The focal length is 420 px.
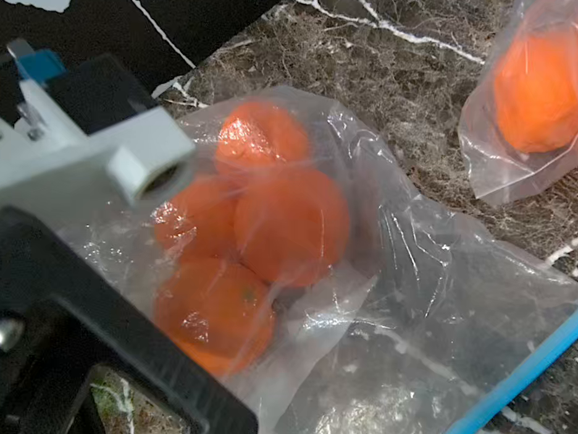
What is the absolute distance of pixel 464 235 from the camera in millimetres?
279

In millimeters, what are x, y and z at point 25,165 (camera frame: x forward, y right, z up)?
(162, -79, 13)

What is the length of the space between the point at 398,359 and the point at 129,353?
0.614 ft

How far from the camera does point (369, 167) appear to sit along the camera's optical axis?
1.144 ft

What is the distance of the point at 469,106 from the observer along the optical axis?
299 mm

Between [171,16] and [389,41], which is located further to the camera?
[171,16]

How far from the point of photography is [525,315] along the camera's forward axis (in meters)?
0.231

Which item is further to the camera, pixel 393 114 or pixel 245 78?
pixel 245 78

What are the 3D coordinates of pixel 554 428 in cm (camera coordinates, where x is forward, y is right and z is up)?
(19.2, 14.7, -11.0)

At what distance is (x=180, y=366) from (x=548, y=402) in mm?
203

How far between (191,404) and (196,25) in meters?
0.524

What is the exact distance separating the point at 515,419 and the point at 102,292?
0.702 feet

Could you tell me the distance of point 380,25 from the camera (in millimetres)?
438

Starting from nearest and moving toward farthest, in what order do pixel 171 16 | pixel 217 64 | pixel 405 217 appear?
pixel 405 217
pixel 217 64
pixel 171 16

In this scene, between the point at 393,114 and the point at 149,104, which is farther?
the point at 393,114

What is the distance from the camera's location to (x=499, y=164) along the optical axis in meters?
0.276

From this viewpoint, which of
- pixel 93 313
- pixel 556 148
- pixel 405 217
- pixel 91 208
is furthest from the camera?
pixel 405 217

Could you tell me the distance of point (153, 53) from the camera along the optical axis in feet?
1.860

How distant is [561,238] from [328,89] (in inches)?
10.03

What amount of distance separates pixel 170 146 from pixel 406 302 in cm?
17.2

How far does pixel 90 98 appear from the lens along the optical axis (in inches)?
7.03

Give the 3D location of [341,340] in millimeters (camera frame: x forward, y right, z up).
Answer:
(280, 36, -79)

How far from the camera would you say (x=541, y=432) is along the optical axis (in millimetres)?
194
